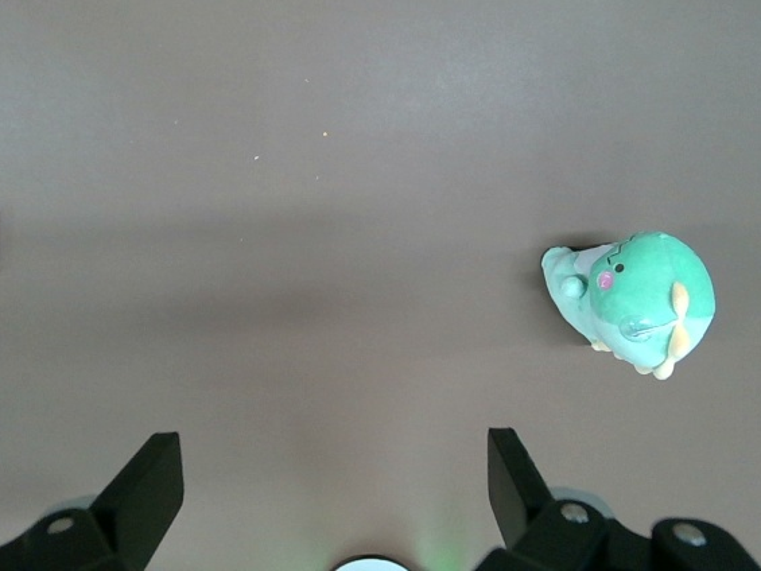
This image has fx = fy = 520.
> Left or right: which way must the jaws travel to line up with the plush toy? Format: JSON
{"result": "right"}
> What's the depth of the plush toy in this frame, in mm? Format: JSON
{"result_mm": 446}
